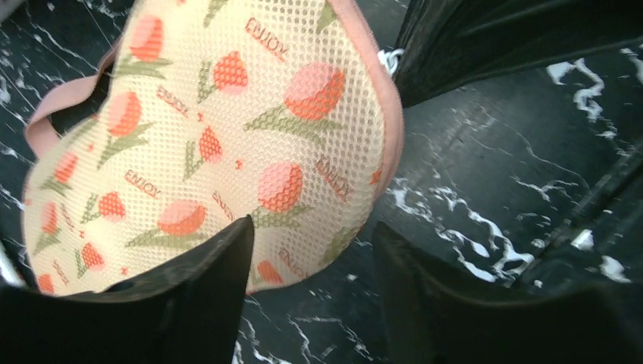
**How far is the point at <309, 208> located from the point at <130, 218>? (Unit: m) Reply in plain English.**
Straight-line distance, the point at <309, 208> to the point at <130, 218>: 0.119 m.

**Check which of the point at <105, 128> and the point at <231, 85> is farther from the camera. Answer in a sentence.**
Looking at the point at <105, 128> and the point at <231, 85>, the one further back is the point at <105, 128>.

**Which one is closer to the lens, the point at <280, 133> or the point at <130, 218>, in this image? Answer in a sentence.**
In the comparison between the point at <280, 133> and the point at <130, 218>, the closer to the camera is the point at <280, 133>.

